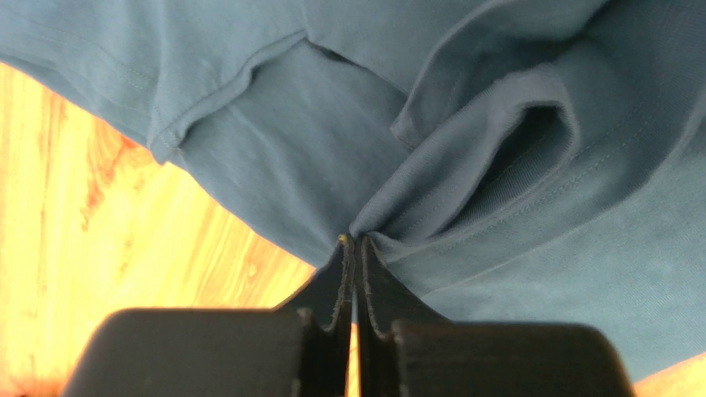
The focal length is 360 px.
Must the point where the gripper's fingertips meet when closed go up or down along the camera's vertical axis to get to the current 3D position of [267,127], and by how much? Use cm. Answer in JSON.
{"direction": "up", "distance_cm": 5.6}

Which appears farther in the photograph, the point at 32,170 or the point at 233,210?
the point at 32,170

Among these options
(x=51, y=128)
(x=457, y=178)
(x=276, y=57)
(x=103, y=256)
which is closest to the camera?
(x=457, y=178)

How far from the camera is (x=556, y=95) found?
10.8 centimetres

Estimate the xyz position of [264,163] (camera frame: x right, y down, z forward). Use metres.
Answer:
(-0.047, -0.020, 0.181)

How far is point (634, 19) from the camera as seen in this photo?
0.118m

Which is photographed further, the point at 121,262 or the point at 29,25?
the point at 121,262

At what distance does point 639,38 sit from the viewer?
4.68 inches

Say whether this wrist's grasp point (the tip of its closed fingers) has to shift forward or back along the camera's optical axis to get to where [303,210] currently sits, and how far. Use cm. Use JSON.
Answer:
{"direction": "forward", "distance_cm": 3.2}

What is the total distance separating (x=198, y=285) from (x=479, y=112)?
21.0 centimetres

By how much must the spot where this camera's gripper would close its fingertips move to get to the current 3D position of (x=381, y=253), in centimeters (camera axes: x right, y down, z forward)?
(1.1, 0.3, 0.3)

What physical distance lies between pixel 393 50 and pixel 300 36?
0.043m

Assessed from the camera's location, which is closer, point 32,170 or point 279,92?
point 279,92

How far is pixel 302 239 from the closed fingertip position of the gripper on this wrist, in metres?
0.050

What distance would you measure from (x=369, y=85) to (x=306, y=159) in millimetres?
46

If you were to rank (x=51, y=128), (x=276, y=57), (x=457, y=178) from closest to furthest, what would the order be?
(x=457, y=178)
(x=276, y=57)
(x=51, y=128)

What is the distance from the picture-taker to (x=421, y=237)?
145 millimetres

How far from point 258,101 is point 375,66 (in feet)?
0.202

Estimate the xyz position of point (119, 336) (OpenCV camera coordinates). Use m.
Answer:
(-0.021, 0.012, 0.031)

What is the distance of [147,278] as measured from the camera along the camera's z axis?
10.06 inches

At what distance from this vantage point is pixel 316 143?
0.171m

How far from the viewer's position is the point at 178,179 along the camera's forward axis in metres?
0.219

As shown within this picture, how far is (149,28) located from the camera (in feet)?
0.582

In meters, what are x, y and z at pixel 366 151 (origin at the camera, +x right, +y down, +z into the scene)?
(0.004, -0.023, 0.166)

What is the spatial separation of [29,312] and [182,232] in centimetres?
21.1

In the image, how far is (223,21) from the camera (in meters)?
0.164

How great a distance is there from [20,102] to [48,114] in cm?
2.4
